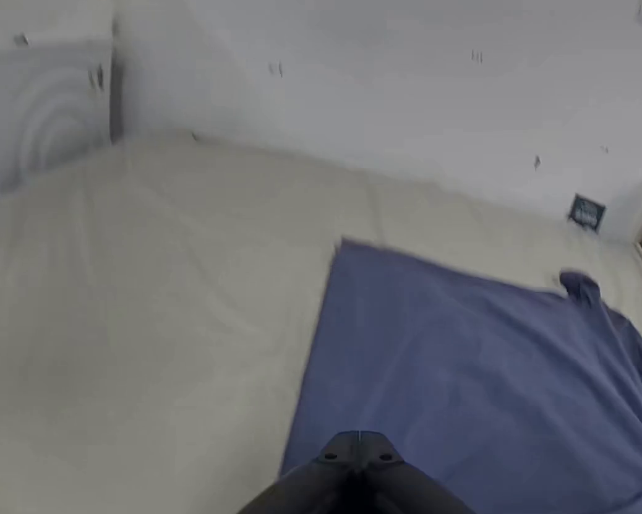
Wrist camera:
How far are the spot at (x=315, y=188) and the spot at (x=279, y=247) from each other? Measure in inches. 12.4
How far are the spot at (x=568, y=422) and the spot at (x=459, y=208) from each other? Measure in inches. 27.5
How far are the spot at (x=334, y=200) and the spot at (x=370, y=163) from each other? Measure in inches. 19.4
Which object has the greater depth, the spot at (x=370, y=163) or the spot at (x=334, y=200)? spot at (x=370, y=163)
How far into the scene is the spot at (x=279, y=247), counting from the camera? Measure in inches. 22.0
